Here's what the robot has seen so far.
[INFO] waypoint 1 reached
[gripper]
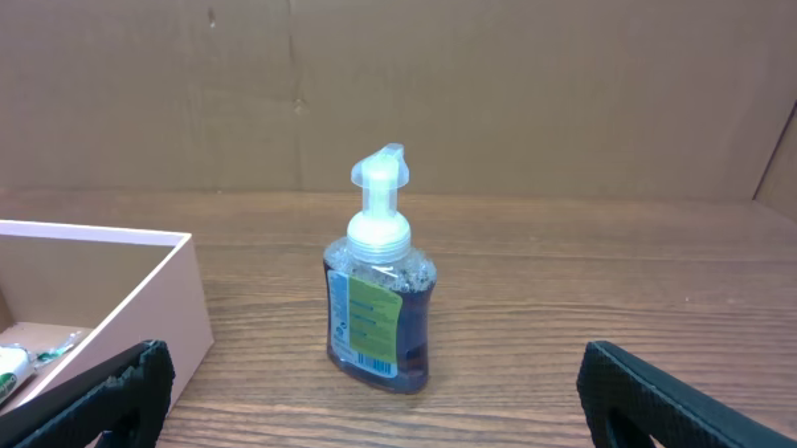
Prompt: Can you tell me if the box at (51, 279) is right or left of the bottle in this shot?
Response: Left.

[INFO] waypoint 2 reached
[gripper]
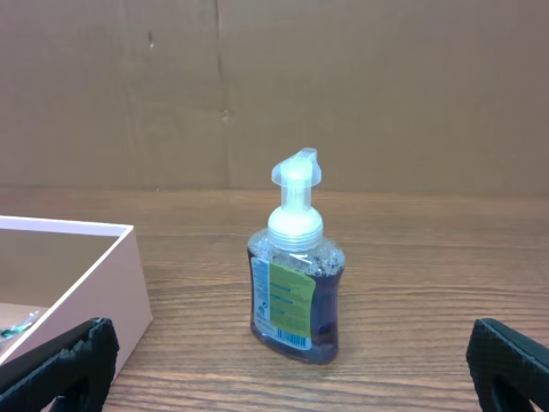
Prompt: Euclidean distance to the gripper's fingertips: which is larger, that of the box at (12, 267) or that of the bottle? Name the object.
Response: The box.

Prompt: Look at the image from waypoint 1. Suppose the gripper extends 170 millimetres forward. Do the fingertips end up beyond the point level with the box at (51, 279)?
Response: No.

